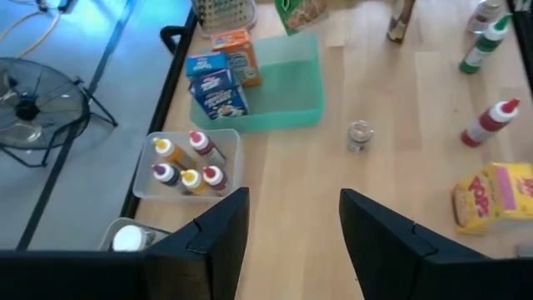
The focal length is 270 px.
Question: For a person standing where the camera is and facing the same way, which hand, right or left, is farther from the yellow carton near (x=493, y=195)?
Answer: left

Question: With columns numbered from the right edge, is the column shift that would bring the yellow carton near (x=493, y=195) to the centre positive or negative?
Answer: positive

